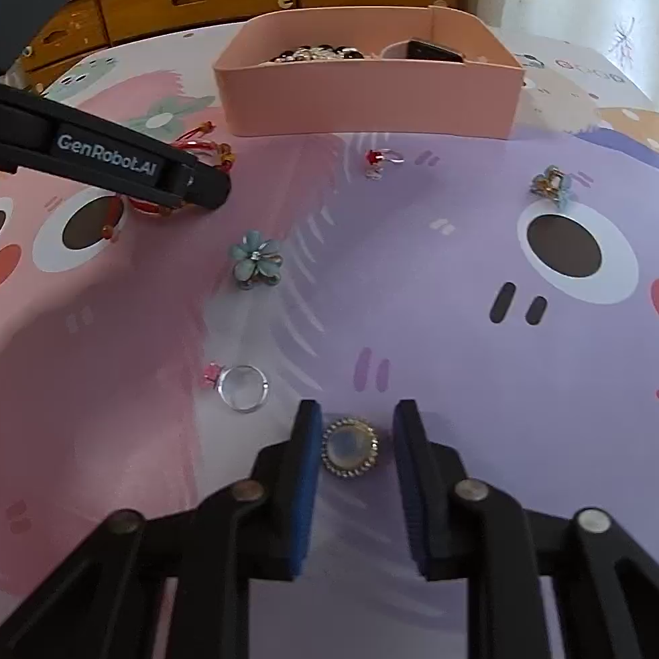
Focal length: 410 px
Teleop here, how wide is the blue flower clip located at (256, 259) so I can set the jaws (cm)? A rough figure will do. 2
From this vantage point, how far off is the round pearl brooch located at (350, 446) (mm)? 125
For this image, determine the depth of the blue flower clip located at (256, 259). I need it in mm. 156
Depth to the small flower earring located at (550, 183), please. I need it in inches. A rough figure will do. 7
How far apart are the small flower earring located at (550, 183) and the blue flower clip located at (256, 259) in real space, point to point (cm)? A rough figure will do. 15
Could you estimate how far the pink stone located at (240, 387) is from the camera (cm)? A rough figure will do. 14
